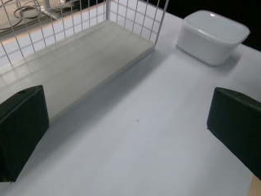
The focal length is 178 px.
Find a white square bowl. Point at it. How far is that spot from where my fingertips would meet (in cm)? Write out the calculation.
Where the fingertips would meet: pixel (123, 90), depth ≈ 10.8 cm
White square bowl: pixel (213, 37), depth ≈ 35.9 cm
Ahead = object depth - fingertip depth = 35.9 - 10.8 = 25.1 cm
Right of the fingertips ≈ 19.4 cm
Down from the fingertips ≈ -12.0 cm
Total distance = sqrt(ahead^2 + right^2 + down^2) = sqrt(25.1^2 + 19.4^2 + (-12.0)^2) = 33.9 cm
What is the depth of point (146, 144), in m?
0.260
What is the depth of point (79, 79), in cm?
31.3
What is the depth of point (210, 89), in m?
0.350
